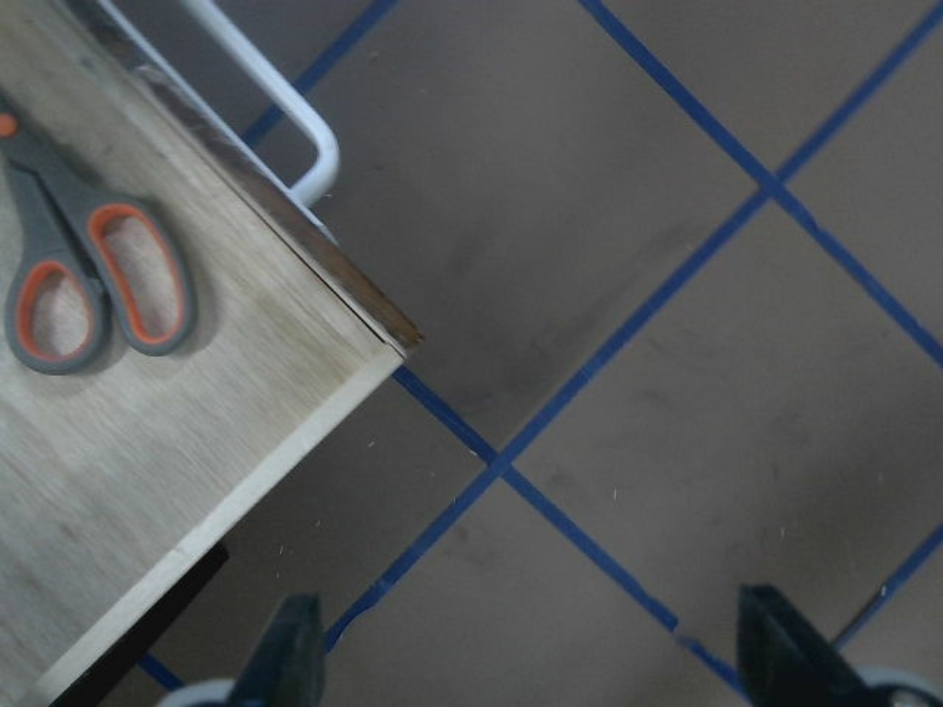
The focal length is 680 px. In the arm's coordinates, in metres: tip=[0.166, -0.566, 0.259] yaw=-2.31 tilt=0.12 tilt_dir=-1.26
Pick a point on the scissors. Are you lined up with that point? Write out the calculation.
Scissors: at (74, 220)
Spot straight below the gripper: (472, 451)
Error right in the picture ≈ -0.172 m
Error up in the picture ≈ 0.121 m
Picture right, in the arm's axes = (cos(yaw), sin(yaw)) = (cos(-2.31), sin(-2.31)) = (-0.674, -0.739)
Picture up, in the arm's axes = (-sin(yaw), cos(yaw)) = (0.739, -0.674)
Move = error right * picture right + error up * picture up = -0.172 * (-0.674, -0.739) + 0.121 * (0.739, -0.674) = (0.205, 0.046) m
Goal = tip + move = (0.166, -0.566) + (0.205, 0.046) = (0.371, -0.520) m
Length of the move = sqrt(0.205^2 + 0.046^2) = 0.210 m
Lined up (within 0.02 m)? 0.210 >= 0.02, so no
